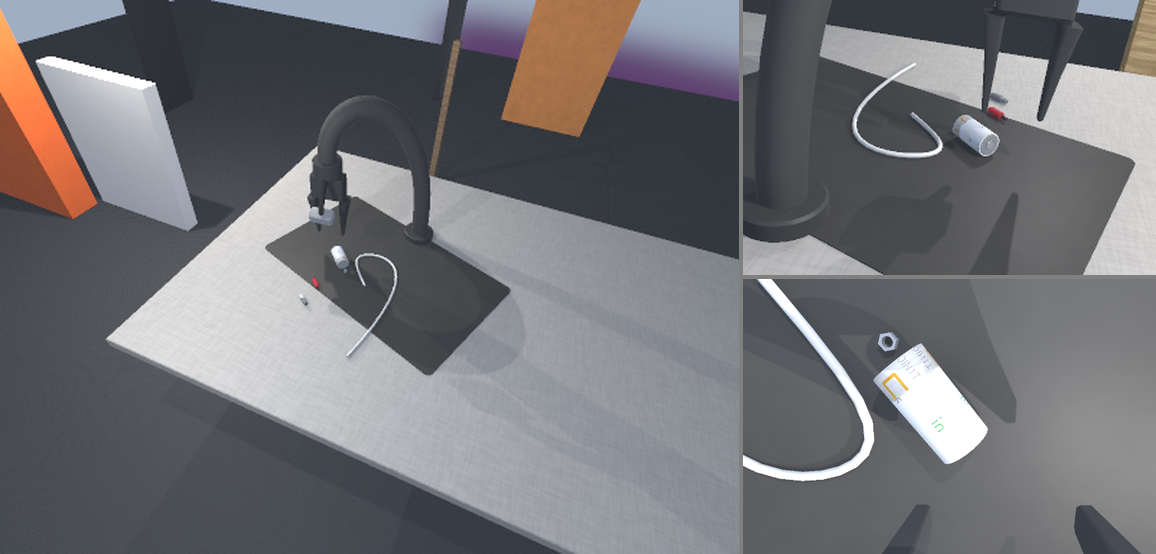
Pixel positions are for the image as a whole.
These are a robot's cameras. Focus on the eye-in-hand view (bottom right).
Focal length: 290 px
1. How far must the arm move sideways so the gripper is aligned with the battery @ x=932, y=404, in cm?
3.5 cm left.
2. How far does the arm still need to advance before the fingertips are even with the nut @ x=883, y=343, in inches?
2.5 in.
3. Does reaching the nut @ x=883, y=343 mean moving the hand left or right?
Left.
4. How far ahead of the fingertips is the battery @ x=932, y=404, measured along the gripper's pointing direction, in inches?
1.4 in.
